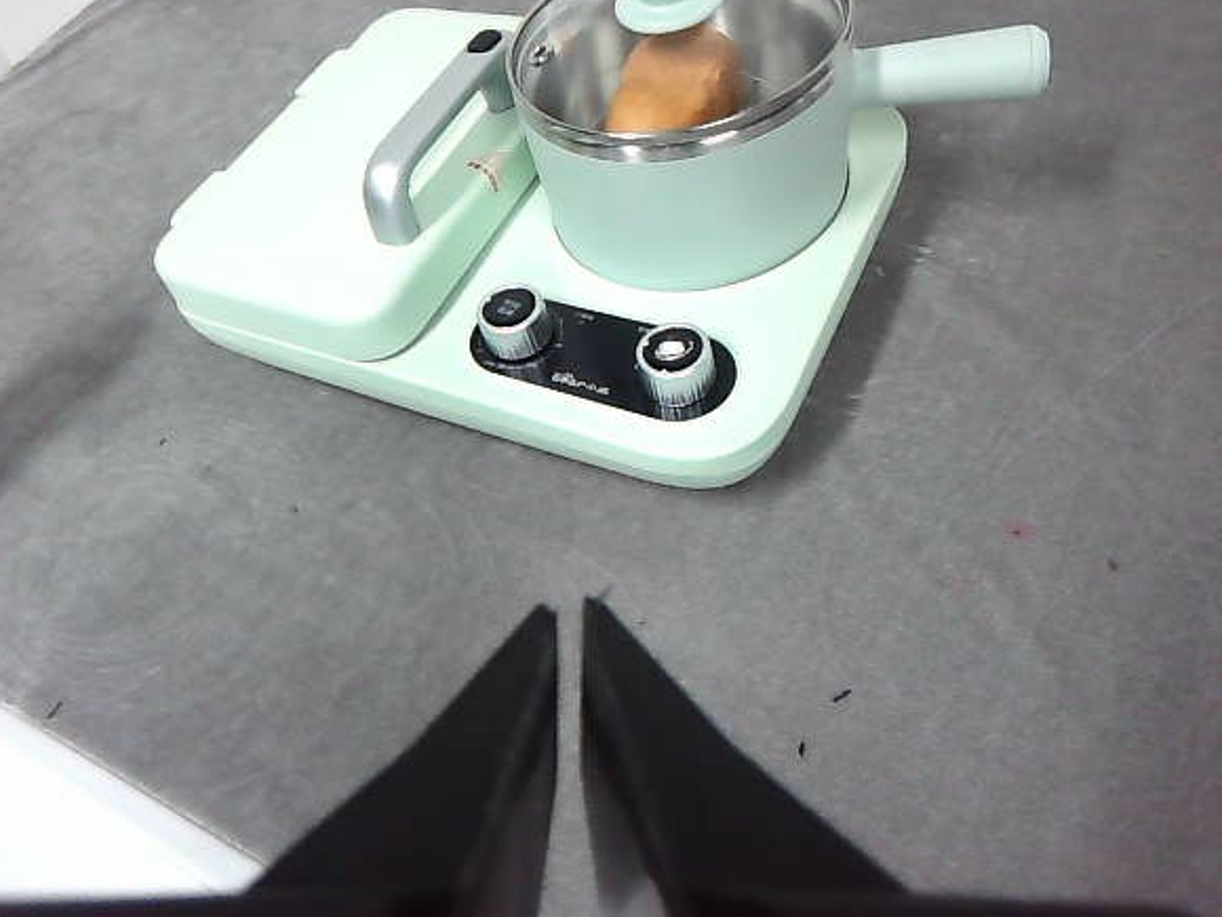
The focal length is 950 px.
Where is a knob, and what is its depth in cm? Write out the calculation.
Position in the image: (677, 363)
Edge pixels: (676, 325), (676, 405)
Apparent size = 405 − 325 = 80 px
Real size ≈ 3.6 cm
Distance from the camera = focal length × real size ÷ apparent size = 950 × 3.6 ÷ 80 = 42.8 cm
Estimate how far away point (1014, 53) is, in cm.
41.6
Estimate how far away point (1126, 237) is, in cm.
49.0
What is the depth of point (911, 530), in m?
0.42
